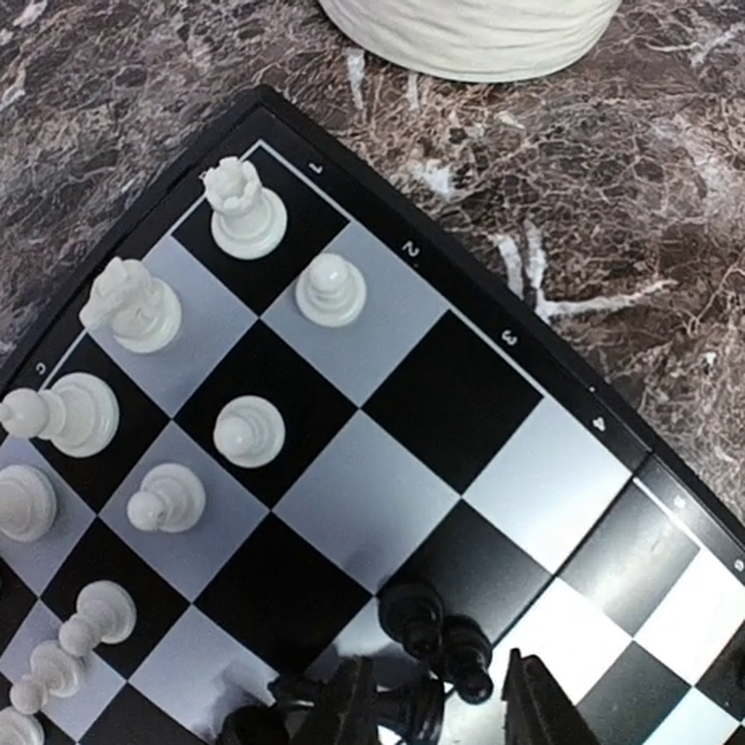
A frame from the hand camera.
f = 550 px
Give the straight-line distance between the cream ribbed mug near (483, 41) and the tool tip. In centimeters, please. 15.1 cm away.
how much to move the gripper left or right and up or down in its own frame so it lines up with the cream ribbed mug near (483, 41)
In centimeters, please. The gripper should go 1.2 cm right and 12.0 cm up.
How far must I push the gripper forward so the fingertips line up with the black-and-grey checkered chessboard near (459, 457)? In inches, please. 1.9 in in the pointing direction.
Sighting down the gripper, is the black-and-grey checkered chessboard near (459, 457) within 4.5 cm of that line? yep
